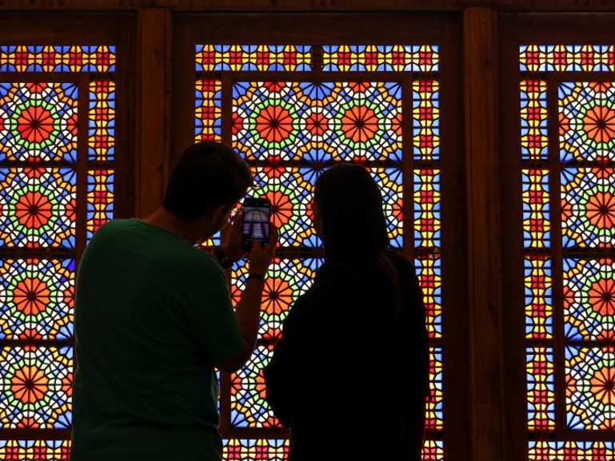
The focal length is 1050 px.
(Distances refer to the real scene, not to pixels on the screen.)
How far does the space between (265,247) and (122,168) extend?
157 cm

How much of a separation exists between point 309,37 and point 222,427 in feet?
4.56

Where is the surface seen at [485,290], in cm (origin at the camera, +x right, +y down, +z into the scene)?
(60, 20, 356)

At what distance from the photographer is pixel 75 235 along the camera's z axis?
11.9ft

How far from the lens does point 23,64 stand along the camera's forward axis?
146 inches

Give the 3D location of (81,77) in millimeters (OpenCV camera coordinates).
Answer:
(-789, -537, 3697)

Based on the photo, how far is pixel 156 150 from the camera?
11.8 ft

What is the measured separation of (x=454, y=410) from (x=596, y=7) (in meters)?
1.49

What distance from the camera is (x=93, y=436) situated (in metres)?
1.83

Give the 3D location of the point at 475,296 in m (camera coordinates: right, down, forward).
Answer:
(0.57, 0.22, 3.56)

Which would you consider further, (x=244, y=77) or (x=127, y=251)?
(x=244, y=77)

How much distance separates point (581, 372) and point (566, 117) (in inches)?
35.0

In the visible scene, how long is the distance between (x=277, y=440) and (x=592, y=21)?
1.84 m

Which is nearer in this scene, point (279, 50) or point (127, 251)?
point (127, 251)

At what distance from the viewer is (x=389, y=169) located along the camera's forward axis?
368cm

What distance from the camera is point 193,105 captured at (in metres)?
3.69

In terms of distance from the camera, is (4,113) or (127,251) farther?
(4,113)

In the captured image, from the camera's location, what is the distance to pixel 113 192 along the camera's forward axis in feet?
12.0

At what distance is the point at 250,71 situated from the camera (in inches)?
145

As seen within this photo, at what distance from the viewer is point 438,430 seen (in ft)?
11.8

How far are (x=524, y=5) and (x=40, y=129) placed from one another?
175 centimetres
